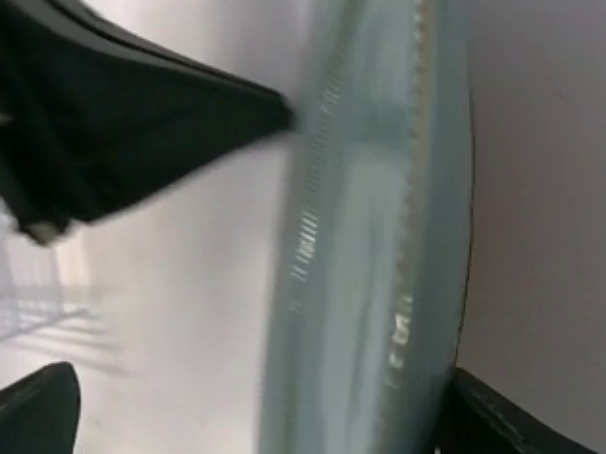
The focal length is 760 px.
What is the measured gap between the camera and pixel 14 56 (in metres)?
0.240

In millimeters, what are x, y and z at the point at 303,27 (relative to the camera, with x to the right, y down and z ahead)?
(0, -71, 275)

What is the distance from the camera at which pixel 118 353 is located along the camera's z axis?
1.512 ft

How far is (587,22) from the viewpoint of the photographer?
0.186 m

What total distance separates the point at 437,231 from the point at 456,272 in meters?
0.012

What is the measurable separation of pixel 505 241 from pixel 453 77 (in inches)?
4.25

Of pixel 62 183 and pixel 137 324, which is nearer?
pixel 62 183

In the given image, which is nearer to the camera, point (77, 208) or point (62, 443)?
point (62, 443)

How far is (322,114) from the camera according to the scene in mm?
242

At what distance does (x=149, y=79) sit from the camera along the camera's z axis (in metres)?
0.253

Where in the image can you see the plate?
(368, 270)

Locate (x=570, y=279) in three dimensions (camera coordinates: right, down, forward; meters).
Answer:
(0.069, 0.014, 0.197)

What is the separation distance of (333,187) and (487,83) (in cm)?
5.4

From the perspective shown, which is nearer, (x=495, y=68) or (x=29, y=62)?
(x=495, y=68)

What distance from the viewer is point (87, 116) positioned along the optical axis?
25.2 cm

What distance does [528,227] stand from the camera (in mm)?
205

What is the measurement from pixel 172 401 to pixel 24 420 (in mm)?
300

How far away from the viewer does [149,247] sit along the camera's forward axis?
15.84 inches
